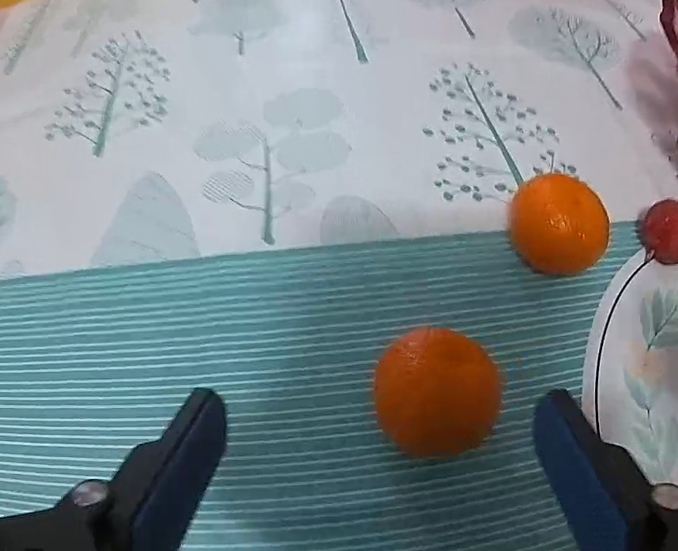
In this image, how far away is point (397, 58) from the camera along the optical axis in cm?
28.2

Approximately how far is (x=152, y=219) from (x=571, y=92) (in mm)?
260

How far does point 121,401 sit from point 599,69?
351 millimetres

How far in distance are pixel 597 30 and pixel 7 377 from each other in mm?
453

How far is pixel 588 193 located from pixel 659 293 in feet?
0.223

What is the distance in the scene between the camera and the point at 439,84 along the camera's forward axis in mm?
270

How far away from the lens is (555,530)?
0.152 metres

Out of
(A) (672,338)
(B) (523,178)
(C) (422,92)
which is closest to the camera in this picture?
(A) (672,338)

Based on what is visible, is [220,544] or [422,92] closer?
[220,544]

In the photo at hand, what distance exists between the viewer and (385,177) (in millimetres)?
234

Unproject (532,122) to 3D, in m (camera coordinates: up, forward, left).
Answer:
(0.088, 0.255, -0.110)

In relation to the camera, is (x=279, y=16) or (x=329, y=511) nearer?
(x=329, y=511)

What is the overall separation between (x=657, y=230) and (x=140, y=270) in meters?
0.243

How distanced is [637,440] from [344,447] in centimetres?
12.2

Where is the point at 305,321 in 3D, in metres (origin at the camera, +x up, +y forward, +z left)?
(-0.019, 0.197, 0.014)

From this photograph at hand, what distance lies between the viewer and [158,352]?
0.626ft

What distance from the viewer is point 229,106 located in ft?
0.856

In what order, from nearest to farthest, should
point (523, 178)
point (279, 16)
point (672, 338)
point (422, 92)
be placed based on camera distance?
point (672, 338)
point (523, 178)
point (422, 92)
point (279, 16)

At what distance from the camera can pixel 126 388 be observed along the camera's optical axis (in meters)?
0.183

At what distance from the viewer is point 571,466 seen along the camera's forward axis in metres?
0.087

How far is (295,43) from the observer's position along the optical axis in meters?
0.291

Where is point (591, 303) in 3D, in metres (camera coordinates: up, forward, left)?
(-0.013, 0.198, -0.113)

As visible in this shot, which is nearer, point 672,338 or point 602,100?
point 672,338
